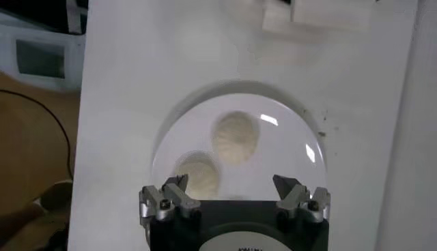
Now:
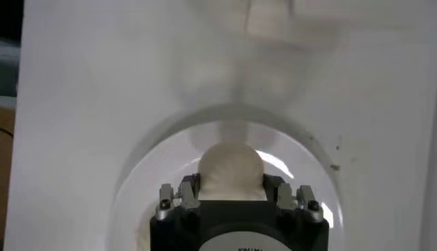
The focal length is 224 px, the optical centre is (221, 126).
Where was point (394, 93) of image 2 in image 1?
[372, 77]
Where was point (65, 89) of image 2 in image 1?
[117, 65]
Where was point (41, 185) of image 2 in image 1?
[99, 138]
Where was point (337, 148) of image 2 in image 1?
[324, 119]
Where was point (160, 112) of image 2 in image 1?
[189, 85]
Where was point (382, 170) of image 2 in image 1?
[359, 137]
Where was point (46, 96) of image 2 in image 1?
[103, 70]
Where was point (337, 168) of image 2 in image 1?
[324, 134]
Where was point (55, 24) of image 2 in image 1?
[111, 15]
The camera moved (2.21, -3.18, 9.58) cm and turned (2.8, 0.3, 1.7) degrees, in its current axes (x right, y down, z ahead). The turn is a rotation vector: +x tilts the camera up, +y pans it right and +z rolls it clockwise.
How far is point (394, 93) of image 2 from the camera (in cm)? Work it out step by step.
Match in image 1: (372, 77)
Lens distortion: small
Without the rotation = (372, 77) rotated by (-2.8, -0.3, -1.7) degrees = (367, 84)
Parallax in x = 367 − 394 = -27 px
Pixels from centre = 367 − 221 = 146 px
Depth = (focal length × move right − pixels from centre × move ahead) ÷ parallax = (224 × 2.21 − 146 × 9.58) ÷ (-27) = (495.04 − 1398.68) ÷ (-27) = -903.64 ÷ (-27) = 33.5 cm
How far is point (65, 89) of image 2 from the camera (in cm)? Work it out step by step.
Match in image 1: (117, 65)
Lens distortion: small
Without the rotation = (117, 65) rotated by (-2.8, -0.3, -1.7) degrees = (115, 80)
Parallax in x = 115 − 65 = 50 px
Pixels from centre = 115 − 221 = -106 px
Depth = (focal length × move right − pixels from centre × move ahead) ÷ parallax = (224 × 2.21 − (-106) × 9.58) ÷ 50 = (495.04 − (-1015.48)) ÷ 50 = 1510.52 ÷ 50 = 30.2 cm
